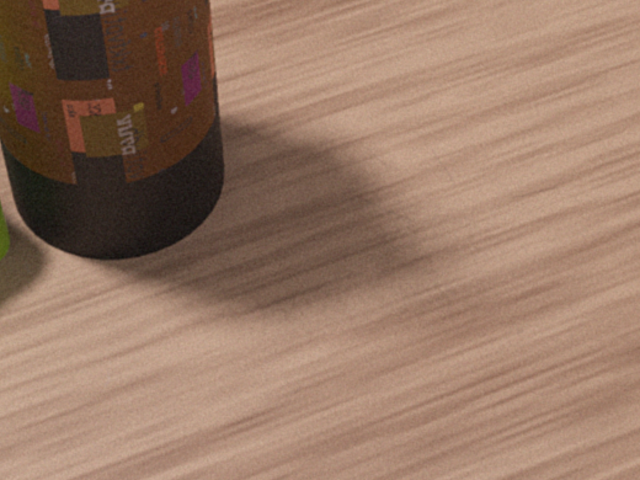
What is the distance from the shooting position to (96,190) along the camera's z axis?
57.7 centimetres

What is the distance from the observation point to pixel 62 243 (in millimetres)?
604

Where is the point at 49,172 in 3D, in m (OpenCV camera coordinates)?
(-0.088, -0.022, 0.575)

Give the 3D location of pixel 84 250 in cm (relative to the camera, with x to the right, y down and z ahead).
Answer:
(-8.1, 0.4, 60.3)

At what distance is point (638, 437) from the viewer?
0.56 meters

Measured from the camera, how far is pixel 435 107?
25.52 inches

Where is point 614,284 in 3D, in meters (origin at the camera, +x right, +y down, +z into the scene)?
(0.101, 0.015, 0.596)

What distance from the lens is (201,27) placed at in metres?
0.55

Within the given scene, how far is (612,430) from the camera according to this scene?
1.835 ft

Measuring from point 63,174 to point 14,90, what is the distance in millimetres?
36

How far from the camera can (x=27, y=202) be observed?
0.60 meters

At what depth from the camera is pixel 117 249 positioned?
1.972 ft

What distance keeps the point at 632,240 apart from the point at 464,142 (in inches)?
2.89

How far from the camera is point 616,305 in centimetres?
59.0
